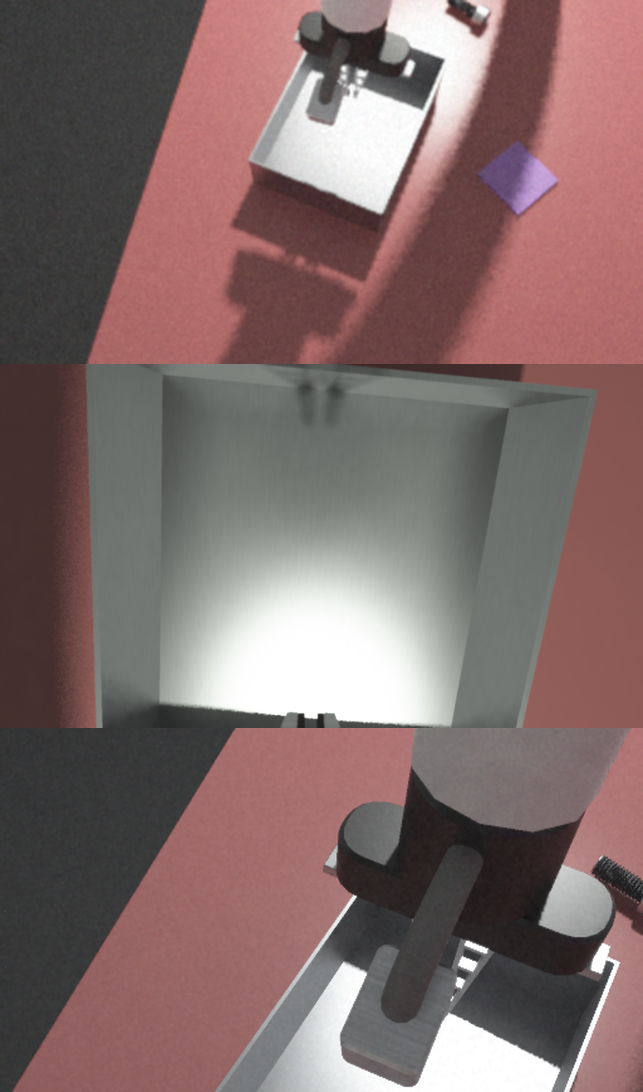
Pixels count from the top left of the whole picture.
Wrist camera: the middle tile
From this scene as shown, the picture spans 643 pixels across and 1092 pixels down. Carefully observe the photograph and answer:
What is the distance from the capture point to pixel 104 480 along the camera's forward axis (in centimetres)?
17.5

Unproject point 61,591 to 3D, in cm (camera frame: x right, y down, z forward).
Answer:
(-14.8, 2.6, 25.7)

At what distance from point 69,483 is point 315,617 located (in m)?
0.15

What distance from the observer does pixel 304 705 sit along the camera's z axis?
271mm

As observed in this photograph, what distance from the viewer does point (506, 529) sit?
0.726ft

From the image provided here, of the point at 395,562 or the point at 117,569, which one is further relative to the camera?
the point at 395,562

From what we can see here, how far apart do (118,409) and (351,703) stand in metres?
0.20

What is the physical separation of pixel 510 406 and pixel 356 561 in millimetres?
110

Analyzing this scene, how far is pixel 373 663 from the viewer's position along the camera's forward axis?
0.26 m

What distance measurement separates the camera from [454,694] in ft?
0.88

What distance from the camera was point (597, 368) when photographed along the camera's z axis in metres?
0.23

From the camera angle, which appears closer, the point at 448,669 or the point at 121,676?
the point at 121,676

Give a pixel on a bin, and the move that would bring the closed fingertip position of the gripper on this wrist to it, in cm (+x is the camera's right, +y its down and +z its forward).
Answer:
(324, 542), offset (0.5, -5.8, 10.0)

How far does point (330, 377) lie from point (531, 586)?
0.12 meters

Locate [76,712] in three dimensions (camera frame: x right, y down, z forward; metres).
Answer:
(-0.149, 0.101, 0.276)

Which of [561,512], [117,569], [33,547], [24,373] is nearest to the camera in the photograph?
[561,512]

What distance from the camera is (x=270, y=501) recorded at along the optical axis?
9.53 inches

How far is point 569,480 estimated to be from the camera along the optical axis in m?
0.17
